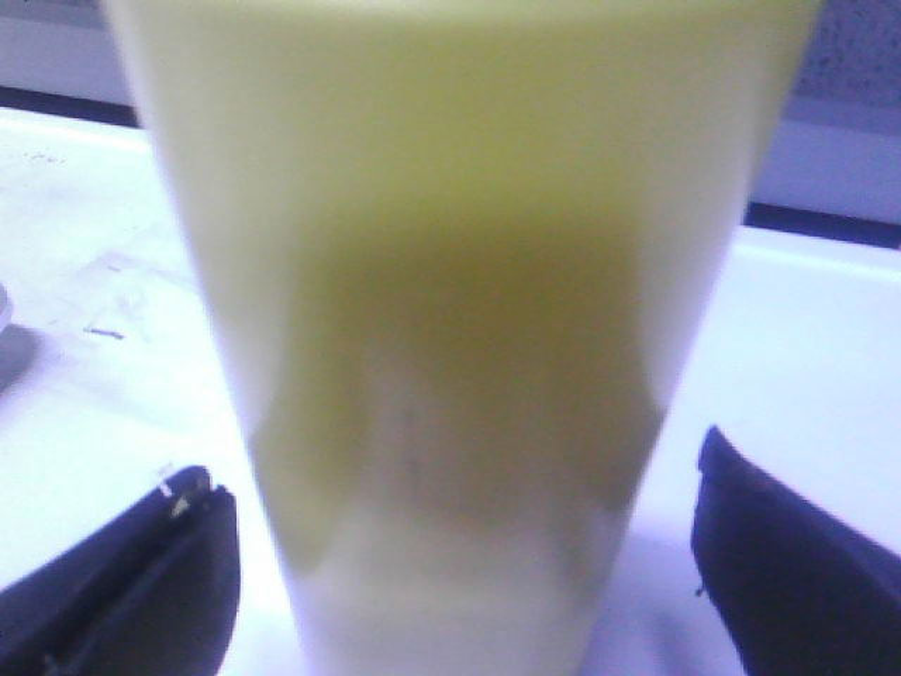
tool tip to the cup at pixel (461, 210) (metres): 0.06
